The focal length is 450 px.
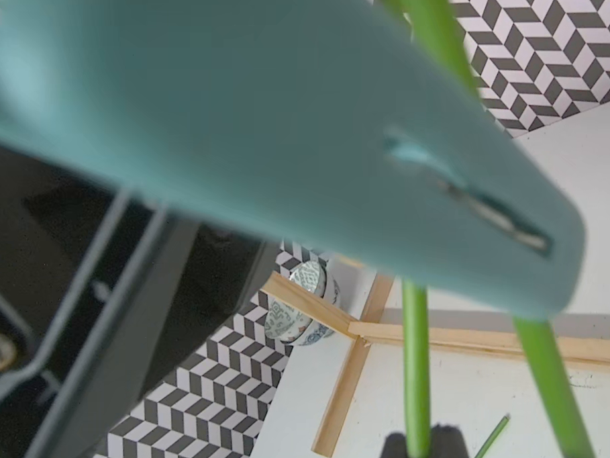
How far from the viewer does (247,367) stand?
80.5 cm

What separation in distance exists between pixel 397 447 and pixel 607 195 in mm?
383

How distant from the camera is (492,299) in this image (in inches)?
2.09

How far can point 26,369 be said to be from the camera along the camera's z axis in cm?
8.8

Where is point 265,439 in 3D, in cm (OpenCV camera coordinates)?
(-4.6, 26.8, 66.5)

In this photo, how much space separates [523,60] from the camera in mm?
439

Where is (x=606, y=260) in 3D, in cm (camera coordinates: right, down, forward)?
(25.3, 2.5, 33.8)

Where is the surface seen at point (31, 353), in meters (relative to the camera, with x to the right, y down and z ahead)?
(-0.045, 0.019, 0.089)

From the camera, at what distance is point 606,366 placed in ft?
0.968

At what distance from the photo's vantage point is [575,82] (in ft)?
1.401

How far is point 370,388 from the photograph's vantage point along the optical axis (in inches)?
20.39

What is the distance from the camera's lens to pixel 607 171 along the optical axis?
1.227 ft

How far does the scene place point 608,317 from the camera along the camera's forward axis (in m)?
0.318
